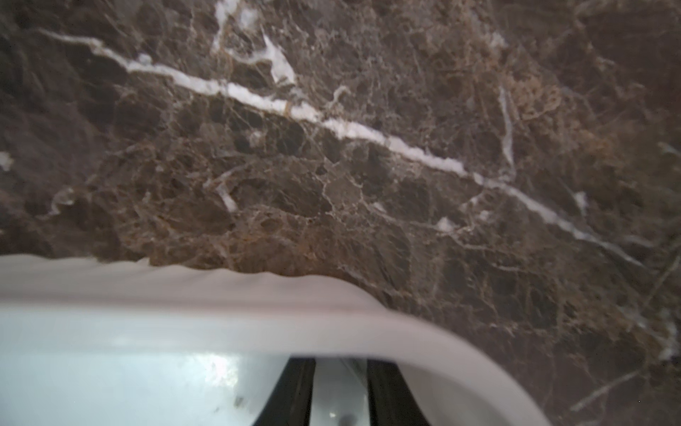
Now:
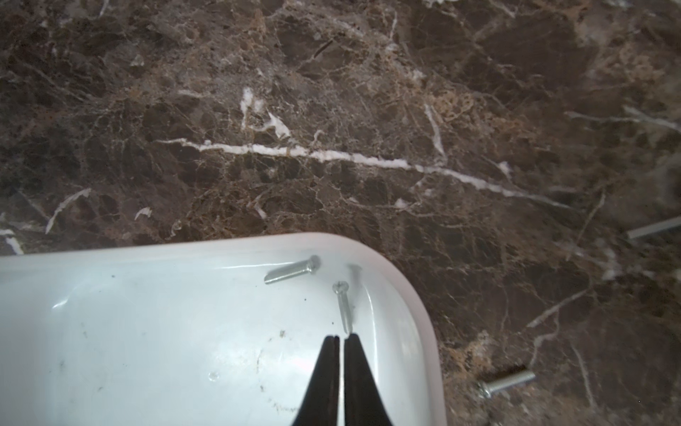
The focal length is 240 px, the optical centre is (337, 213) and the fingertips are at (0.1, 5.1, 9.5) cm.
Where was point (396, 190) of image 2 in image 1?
[442, 204]
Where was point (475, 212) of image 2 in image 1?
[537, 253]
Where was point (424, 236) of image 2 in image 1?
[468, 277]
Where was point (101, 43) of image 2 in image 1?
out of view
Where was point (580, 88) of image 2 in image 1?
[680, 116]
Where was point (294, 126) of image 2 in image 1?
[304, 69]
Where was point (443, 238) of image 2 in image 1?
[492, 283]
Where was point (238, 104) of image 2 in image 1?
[211, 5]
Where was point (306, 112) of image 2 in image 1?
[327, 51]
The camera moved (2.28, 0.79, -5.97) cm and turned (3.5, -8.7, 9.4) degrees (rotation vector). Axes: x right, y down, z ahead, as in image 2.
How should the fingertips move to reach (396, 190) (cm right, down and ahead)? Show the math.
Match in image 1: (442, 204)
Lens distortion: small
With the camera's turn undone = (442, 204) rotated by (-3.5, 8.7, -9.4) degrees = (486, 197)
Shift in x = 486 − 396 = 90 px
Pixels from centre = 486 − 337 = 149 px
Depth = (focal length × move right − pixels from centre × move ahead) ÷ shift = (240 × 2.28 − 149 × (-5.97)) ÷ 90 = (547.2 − (-889.53)) ÷ 90 = 1436.73 ÷ 90 = 16.0 cm
Right of the camera = (x − centre x) × depth ÷ focal length = (396 − 337) × 16.0 ÷ 240 = 3.9 cm
Down from the camera = (y − centre y) × depth ÷ focal length = (190 − 213) × 16.0 ÷ 240 = -1.5 cm
From the fingertips = (right, down, depth) − fingertips = (3.9, -1.5, 16.0) − (0.1, 5.1, 9.5) = (3.8, -6.6, 6.5) cm
If I closed now, would that point be between the fingertips? no
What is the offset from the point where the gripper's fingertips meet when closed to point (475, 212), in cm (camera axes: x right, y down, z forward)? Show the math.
Match in image 1: (537, 253)
Lens distortion: small
With the camera's turn undone = (537, 253) rotated by (-3.5, 8.7, -9.4) degrees = (617, 234)
Shift in x = 617 − 475 = 142 px
Pixels from centre = 617 − 337 = 280 px
Depth = (focal length × move right − pixels from centre × move ahead) ÷ shift = (240 × 2.28 − 280 × (-5.97)) ÷ 142 = (547.2 − (-1671.6)) ÷ 142 = 2218.8 ÷ 142 = 15.6 cm
Right of the camera = (x − centre x) × depth ÷ focal length = (475 − 337) × 15.6 ÷ 240 = 9.0 cm
Down from the camera = (y − centre y) × depth ÷ focal length = (212 − 213) × 15.6 ÷ 240 = -0.1 cm
From the fingertips = (right, down, depth) − fingertips = (9.0, -0.1, 15.6) − (0.1, 5.1, 9.5) = (8.9, -5.2, 6.1) cm
If I closed now, would that point be between the fingertips? no
